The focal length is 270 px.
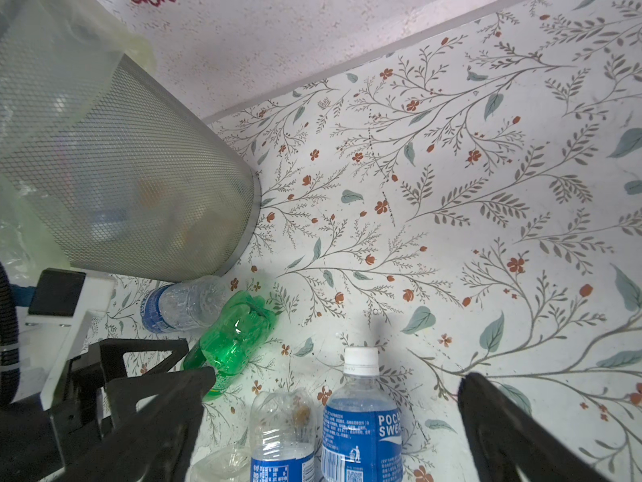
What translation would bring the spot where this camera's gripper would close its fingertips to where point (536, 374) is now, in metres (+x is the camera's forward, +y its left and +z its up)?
(0.108, -0.163, -0.048)

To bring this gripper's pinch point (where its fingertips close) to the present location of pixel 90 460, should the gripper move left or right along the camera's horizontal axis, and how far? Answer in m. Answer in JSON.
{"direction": "left", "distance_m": 0.055}

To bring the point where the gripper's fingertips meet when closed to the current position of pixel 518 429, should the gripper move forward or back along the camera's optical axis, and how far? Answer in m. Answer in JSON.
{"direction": "back", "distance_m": 0.029}

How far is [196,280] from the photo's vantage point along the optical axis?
362 mm

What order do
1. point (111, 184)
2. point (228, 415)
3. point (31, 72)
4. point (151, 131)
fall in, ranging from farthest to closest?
point (228, 415) > point (151, 131) > point (111, 184) > point (31, 72)

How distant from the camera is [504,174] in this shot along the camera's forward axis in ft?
0.85

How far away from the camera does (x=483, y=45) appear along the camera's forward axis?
314 millimetres

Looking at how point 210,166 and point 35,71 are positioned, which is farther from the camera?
point 210,166

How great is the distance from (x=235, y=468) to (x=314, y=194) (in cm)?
30.1

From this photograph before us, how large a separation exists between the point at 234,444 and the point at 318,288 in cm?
18.9

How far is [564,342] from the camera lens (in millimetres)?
201

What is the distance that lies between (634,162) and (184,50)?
645 millimetres

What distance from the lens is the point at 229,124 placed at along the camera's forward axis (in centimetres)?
55.3

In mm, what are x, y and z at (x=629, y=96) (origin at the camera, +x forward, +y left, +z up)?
(225, -275, 120)

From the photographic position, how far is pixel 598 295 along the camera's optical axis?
0.20 m

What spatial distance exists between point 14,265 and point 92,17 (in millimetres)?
214

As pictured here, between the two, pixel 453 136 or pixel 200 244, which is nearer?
pixel 453 136

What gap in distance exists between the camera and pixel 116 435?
6.8 cm

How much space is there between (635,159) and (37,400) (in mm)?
503

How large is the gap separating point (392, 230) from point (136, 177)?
273 mm

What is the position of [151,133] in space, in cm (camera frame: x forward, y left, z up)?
(28.4, 17.5, 10.3)

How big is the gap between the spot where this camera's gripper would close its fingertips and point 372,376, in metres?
0.15

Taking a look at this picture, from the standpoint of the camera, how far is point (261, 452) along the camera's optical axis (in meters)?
0.24

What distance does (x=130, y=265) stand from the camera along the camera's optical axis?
0.34 m

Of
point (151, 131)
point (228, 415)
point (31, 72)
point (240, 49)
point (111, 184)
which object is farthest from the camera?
point (240, 49)

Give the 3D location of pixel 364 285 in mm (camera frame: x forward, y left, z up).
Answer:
(300, -49, -46)

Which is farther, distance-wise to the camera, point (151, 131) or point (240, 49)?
point (240, 49)
